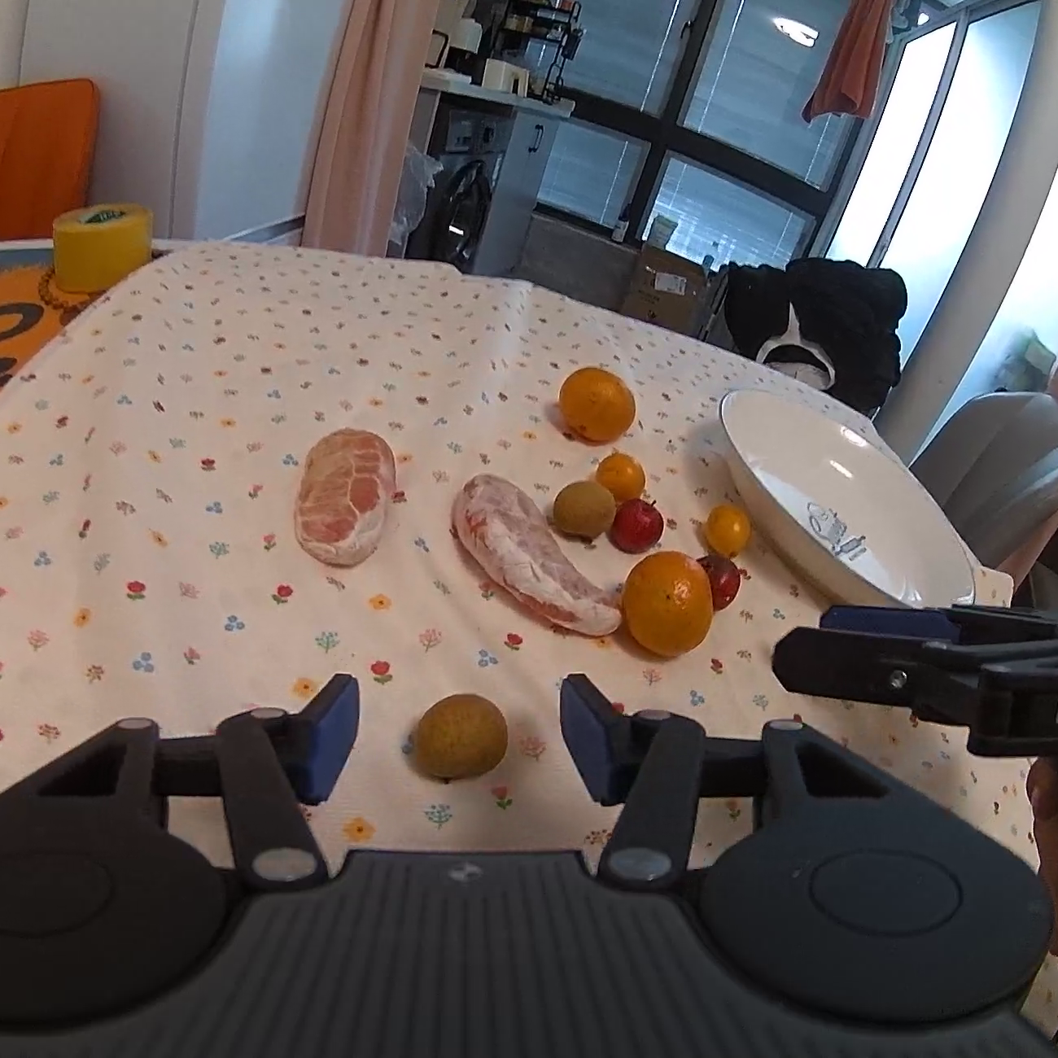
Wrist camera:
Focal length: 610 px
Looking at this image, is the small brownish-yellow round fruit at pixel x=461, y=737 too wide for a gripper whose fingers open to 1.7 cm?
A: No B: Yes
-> B: Yes
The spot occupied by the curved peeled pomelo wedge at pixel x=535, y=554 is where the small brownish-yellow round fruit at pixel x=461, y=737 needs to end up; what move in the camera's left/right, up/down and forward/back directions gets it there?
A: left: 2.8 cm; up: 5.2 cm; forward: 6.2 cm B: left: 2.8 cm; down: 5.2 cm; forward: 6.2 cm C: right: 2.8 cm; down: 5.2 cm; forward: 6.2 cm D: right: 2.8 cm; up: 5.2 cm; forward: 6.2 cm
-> D: right: 2.8 cm; up: 5.2 cm; forward: 6.2 cm
